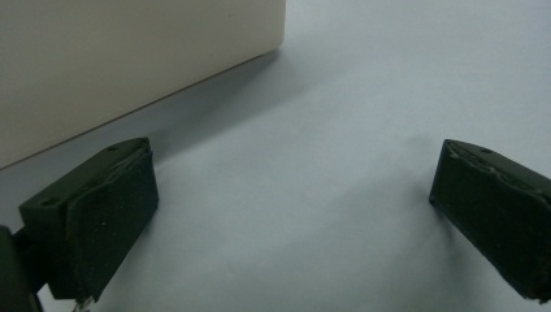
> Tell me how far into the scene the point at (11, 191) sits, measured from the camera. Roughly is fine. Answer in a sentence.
From the lens, the point at (11, 191) is about 3 inches away.
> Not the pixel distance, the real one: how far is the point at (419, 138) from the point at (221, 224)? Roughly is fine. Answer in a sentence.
Measured point to point, the point at (419, 138) and the point at (221, 224) are 3 inches apart.
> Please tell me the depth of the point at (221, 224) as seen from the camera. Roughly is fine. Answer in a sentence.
The point at (221, 224) sits 4 inches from the camera.
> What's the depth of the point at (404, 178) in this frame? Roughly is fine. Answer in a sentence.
The point at (404, 178) has a depth from the camera of 4 inches.
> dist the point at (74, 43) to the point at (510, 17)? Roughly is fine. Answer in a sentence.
Measured in 3D, the distance from the point at (74, 43) to the point at (510, 17) is 7 inches.
